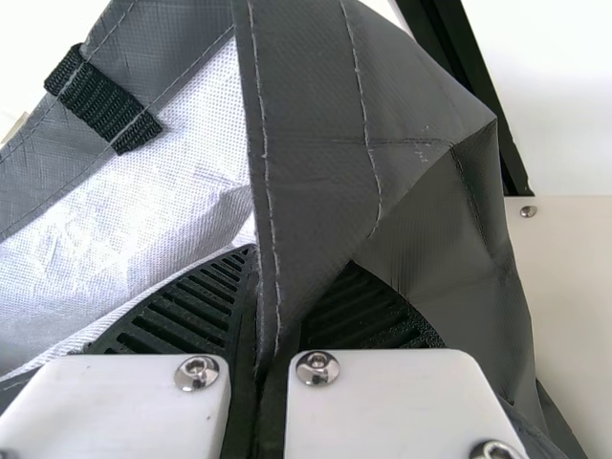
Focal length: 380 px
1. i need the depth for pixel (595,404)
Answer in inches. A rough figure will do.
11
2. Which lies at a shorter distance from the camera: pixel (593,165) or pixel (528,60)?
pixel (528,60)
3. What distance is pixel (580,135) from the camera at? Answer in inches. A rough figure will do.
12
4. Compare the depth of pixel (454,15) and pixel (565,403); which is closer to the camera?
pixel (454,15)
5. Find the depth of pixel (555,392). Answer in inches. A rough figure will do.
12
6. Say how far pixel (595,404) is from pixel (528,60). Answer in inches. A rough figure will do.
10
